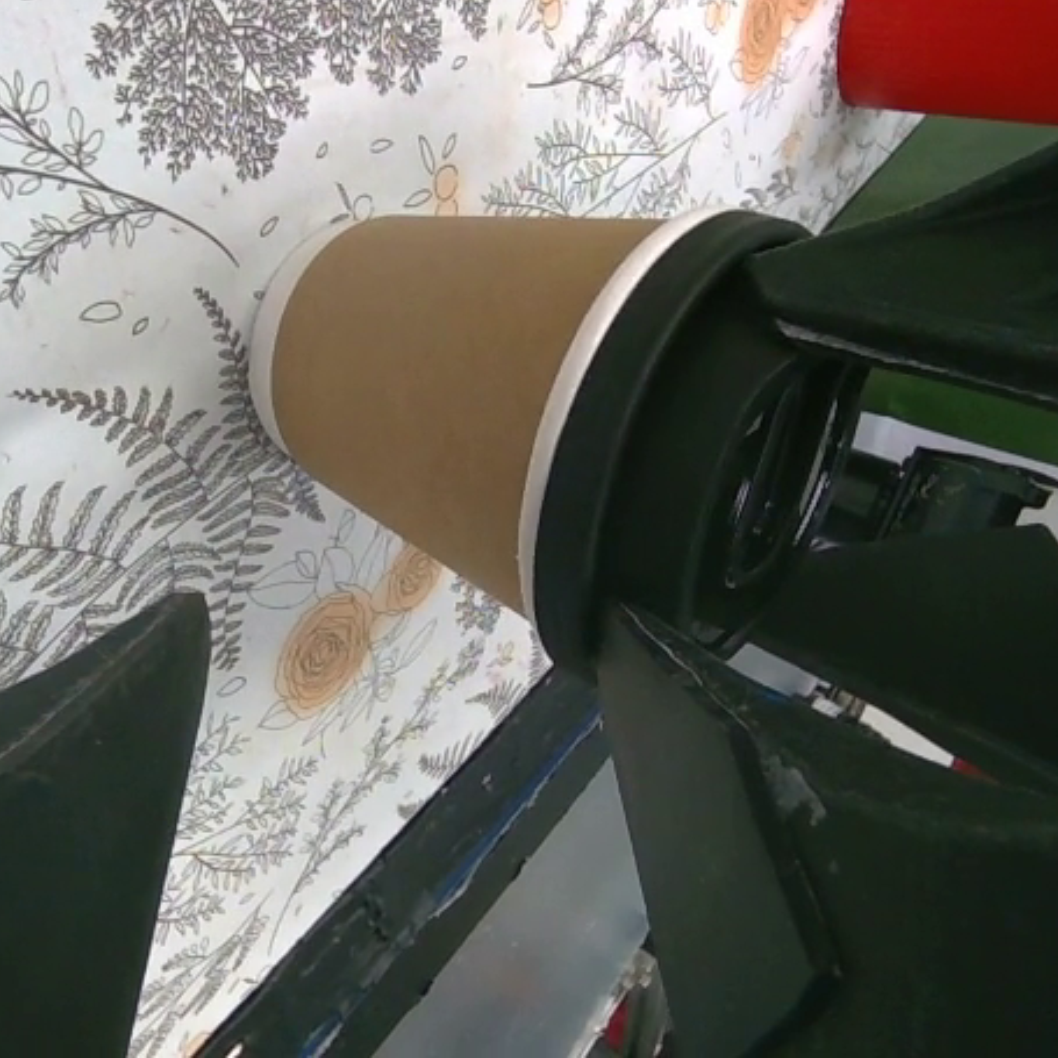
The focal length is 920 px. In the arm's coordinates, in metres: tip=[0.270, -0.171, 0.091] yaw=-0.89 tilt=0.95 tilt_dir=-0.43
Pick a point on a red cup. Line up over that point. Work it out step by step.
Red cup: at (1045, 33)
Going straight down, the gripper lands at: (124, 484)
Error right in the image ≈ 0.388 m
Error up in the image ≈ 0.078 m
Image right, in the arm's axes = (cos(yaw), sin(yaw)) = (cos(-0.89), sin(-0.89)) = (0.629, -0.777)
Image up, in the arm's axes = (-sin(yaw), cos(yaw)) = (0.777, 0.629)
Move = error right * image right + error up * image up = 0.388 * (0.629, -0.777) + 0.078 * (0.777, 0.629) = (0.305, -0.252) m
Target = tip + move = (0.270, -0.171) + (0.305, -0.252) = (0.575, -0.423) m
Length of the move = sqrt(0.305^2 + (-0.252)^2) = 0.396 m
Already lined up (within 0.02 m)? 0.396 >= 0.02, so no
